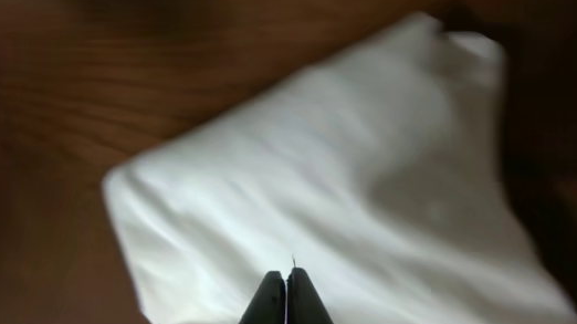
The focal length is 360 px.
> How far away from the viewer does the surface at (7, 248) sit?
0.317 metres.
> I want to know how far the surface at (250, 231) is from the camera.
0.207 metres.
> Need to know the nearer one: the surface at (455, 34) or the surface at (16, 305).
The surface at (455, 34).
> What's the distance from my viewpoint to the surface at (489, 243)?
0.154 metres.
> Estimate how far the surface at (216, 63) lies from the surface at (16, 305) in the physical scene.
0.286 metres.
